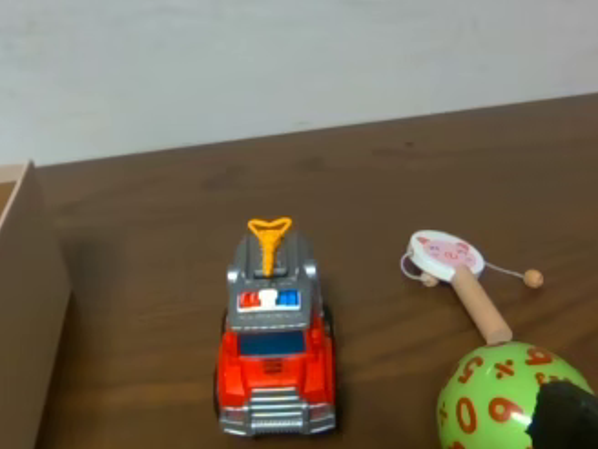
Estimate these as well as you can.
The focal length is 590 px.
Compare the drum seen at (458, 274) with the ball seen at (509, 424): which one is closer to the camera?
The ball.
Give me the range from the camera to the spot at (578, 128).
23.2 inches.
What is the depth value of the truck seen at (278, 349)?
11.0 inches.
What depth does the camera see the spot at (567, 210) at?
18.3 inches.
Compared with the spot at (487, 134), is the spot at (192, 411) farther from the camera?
Nope.
